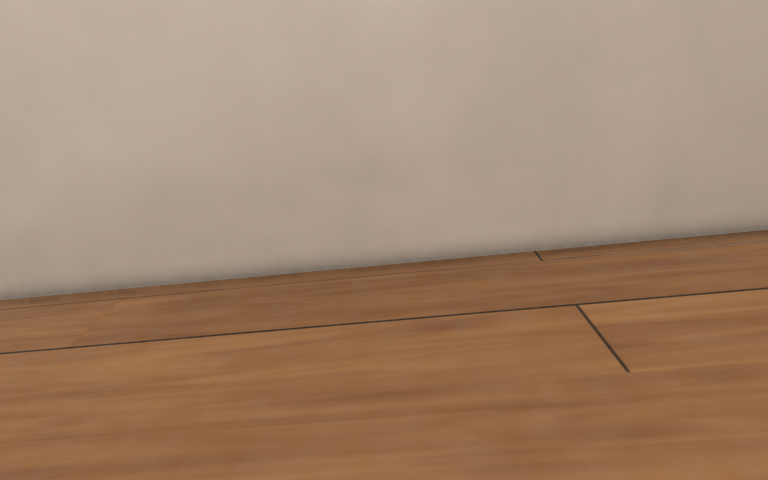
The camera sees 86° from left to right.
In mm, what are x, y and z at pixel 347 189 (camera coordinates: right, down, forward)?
(-63, -87, 713)

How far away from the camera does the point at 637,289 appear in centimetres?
61.0

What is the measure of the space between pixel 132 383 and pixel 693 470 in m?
0.615

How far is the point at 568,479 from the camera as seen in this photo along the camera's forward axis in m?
0.357

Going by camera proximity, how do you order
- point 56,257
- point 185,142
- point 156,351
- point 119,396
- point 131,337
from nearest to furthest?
point 119,396 < point 156,351 < point 131,337 < point 185,142 < point 56,257

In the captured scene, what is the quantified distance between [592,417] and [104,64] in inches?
31.83

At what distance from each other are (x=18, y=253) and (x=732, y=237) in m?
1.283

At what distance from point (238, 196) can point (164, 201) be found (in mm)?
131

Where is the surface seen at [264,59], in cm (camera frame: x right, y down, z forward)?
(-18.2, -27.5, 63.3)

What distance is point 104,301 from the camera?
0.754 meters

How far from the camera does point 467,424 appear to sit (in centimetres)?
42.1

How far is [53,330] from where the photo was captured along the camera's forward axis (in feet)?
2.227

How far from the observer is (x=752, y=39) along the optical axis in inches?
24.33

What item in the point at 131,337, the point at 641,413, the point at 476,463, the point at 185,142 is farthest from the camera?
the point at 185,142

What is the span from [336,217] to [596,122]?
0.455m

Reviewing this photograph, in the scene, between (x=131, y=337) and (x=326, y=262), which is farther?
(x=326, y=262)

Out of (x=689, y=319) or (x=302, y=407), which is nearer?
(x=302, y=407)

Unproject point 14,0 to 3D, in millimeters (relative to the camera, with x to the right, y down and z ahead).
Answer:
(-537, -348, 604)

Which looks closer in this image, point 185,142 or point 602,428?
point 602,428

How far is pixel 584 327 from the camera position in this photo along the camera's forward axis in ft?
1.780

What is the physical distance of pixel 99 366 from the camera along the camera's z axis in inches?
22.68

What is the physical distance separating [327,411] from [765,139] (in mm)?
799

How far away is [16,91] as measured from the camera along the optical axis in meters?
0.654
